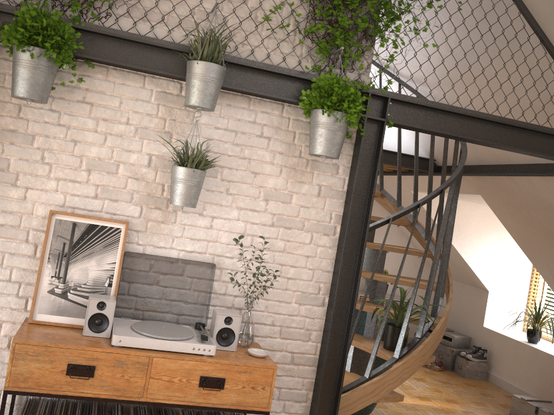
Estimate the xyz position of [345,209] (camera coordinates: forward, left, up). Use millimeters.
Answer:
(3508, -403, -13)

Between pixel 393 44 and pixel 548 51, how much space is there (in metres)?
1.14

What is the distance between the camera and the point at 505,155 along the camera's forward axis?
520 centimetres

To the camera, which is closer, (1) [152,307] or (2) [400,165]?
(1) [152,307]

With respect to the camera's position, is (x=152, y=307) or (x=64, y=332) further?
(x=152, y=307)

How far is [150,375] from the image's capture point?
283 centimetres

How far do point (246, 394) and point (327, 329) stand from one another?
72 centimetres

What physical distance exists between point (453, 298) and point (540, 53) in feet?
17.2

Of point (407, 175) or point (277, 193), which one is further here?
point (407, 175)

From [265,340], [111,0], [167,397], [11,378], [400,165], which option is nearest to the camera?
[11,378]

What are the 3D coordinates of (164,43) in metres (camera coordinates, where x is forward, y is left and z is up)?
(3.16, 0.61, 0.89)

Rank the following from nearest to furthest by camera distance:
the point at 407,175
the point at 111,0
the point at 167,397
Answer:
the point at 167,397 < the point at 111,0 < the point at 407,175

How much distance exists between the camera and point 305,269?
349 centimetres

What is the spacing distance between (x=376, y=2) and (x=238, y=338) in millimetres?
2046

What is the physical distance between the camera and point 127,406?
326cm

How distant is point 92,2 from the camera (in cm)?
303

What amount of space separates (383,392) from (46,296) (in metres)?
2.15

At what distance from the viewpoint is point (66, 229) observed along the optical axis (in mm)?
3068

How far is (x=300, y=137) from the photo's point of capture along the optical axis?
3.44 meters

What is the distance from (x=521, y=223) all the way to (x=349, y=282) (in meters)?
3.06

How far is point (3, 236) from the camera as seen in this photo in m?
3.03

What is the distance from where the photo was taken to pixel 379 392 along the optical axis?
381cm

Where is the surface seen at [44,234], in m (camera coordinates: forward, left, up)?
(3.09, 1.23, -0.14)
